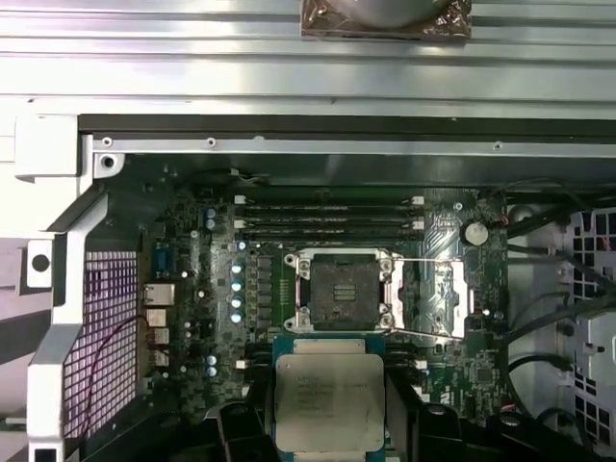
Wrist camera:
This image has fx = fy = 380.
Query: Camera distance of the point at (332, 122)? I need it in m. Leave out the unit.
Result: 0.183
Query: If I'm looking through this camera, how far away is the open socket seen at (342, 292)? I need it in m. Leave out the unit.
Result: 0.328
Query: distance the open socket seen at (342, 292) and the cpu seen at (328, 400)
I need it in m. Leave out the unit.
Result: 0.179
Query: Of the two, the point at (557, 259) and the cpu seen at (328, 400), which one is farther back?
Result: point at (557, 259)
